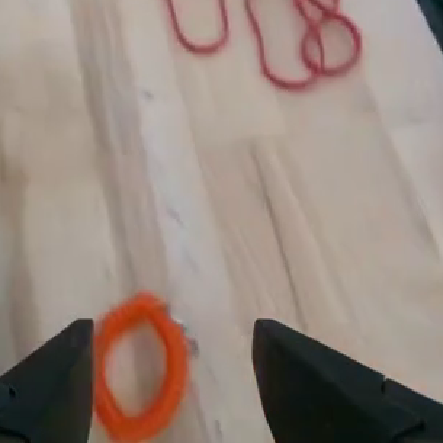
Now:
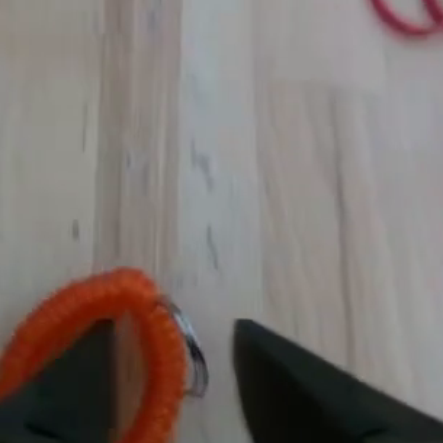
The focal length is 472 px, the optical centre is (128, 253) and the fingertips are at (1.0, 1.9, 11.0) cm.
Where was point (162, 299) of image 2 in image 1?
[165, 305]
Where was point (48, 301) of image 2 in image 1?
[101, 321]
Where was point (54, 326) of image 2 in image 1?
[105, 331]
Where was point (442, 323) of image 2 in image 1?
[364, 278]
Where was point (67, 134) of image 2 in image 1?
[89, 218]
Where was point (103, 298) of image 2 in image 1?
[131, 312]
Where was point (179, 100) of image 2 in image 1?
[150, 177]
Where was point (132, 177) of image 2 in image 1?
[133, 232]
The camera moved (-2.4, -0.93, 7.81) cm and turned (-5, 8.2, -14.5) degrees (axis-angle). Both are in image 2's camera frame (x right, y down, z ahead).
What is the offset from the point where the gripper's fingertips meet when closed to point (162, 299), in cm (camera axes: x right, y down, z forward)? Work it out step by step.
Match in image 1: (165, 305)
Lens distortion: small
Without the rotation = (165, 305) rotated by (5, -8.2, 14.5) degrees = (89, 263)
Shift in x = 89 - 162 = -73 px
Pixels from centre = 89 - 128 = -39 px
Depth = (focal length * move right - pixels from centre * move ahead) / shift = (472 * (-2.4) - (-39) * 7.81) / (-73) = (-1132.8 - (-304.59)) / (-73) = -828.21 / (-73) = 11.3 cm
Right of the camera = (x - centre x) * depth / focal length = (162 - 128) * 11.3 / 472 = 0.8 cm
Down from the camera = (y - centre y) * depth / focal length = (299 - 253) * 11.3 / 472 = 1.1 cm
Offset = (right, down, depth) - fingertips = (0.8, 1.1, 11.3) - (1.0, 1.9, 11.0) = (-0.2, -0.8, 0.3) cm
Between the fingers? maybe
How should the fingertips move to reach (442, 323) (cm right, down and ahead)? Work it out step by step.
Match in image 1: (364, 278)
Lens distortion: small
Without the rotation = (364, 278) rotated by (5, -8.2, 14.5) degrees = (277, 283)
Shift in x = 277 - 442 = -165 px
Pixels from centre = 277 - 128 = 149 px
Depth = (focal length * move right - pixels from centre * move ahead) / shift = (472 * (-2.4) - 149 * 7.81) / (-165) = (-1132.8 - 1163.69) / (-165) = -2296.49 / (-165) = 13.9 cm
Right of the camera = (x - centre x) * depth / focal length = (442 - 128) * 13.9 / 472 = 9.2 cm
Down from the camera = (y - centre y) * depth / focal length = (323 - 253) * 13.9 / 472 = 2.1 cm
Offset = (right, down, depth) - fingertips = (9.2, 2.1, 13.9) - (1.0, 1.9, 11.0) = (8.2, 0.2, 2.9) cm
Between the fingers? no
